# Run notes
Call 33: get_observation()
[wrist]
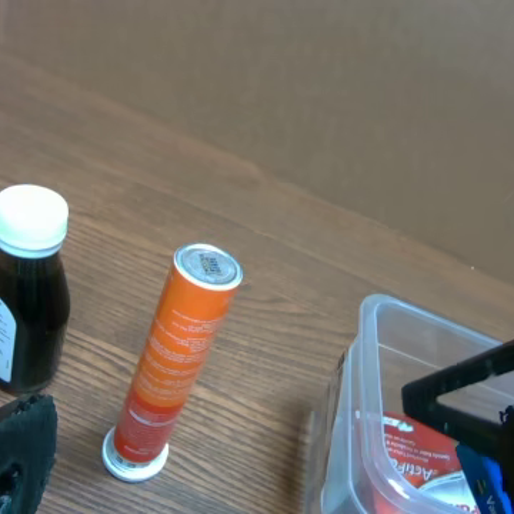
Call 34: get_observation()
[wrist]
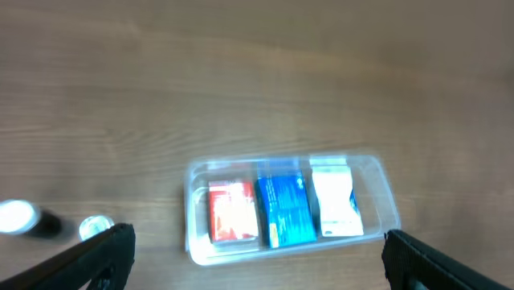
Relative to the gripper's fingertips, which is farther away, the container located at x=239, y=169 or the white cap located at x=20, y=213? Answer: The container.
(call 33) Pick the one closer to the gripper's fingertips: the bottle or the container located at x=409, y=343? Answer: The bottle.
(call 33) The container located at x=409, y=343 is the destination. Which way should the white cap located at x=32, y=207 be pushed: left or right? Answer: Right.
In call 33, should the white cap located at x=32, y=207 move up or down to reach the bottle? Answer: Down.
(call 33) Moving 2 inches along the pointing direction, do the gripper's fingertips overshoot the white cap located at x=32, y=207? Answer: No.
